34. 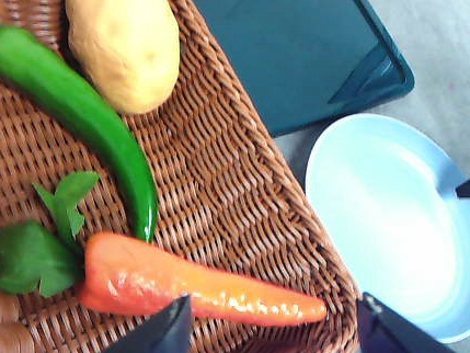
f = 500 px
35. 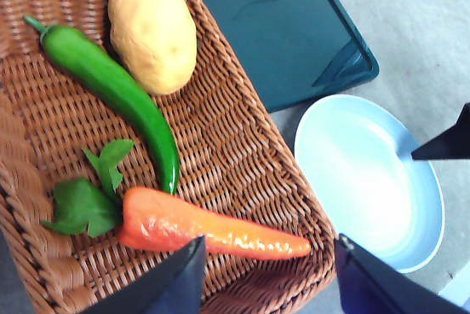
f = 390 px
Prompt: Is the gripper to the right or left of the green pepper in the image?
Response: right

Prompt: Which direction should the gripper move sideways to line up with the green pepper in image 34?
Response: left

